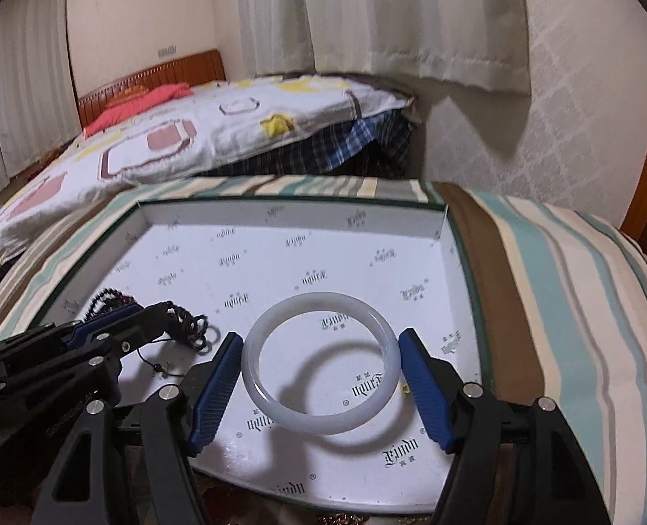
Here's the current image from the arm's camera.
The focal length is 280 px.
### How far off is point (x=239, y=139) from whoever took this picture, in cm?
58.7cm

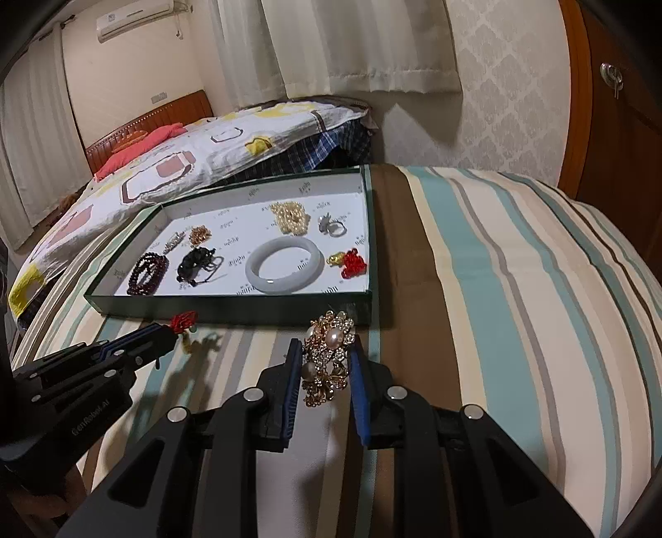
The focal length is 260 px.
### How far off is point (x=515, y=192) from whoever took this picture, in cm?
27.0cm

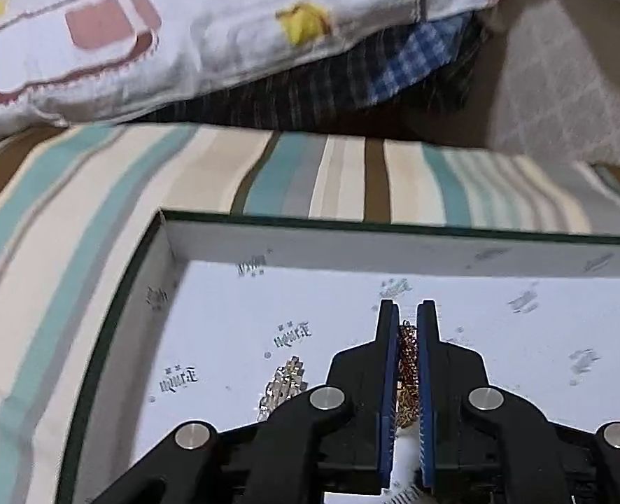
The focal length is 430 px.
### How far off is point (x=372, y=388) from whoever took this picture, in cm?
8.3cm

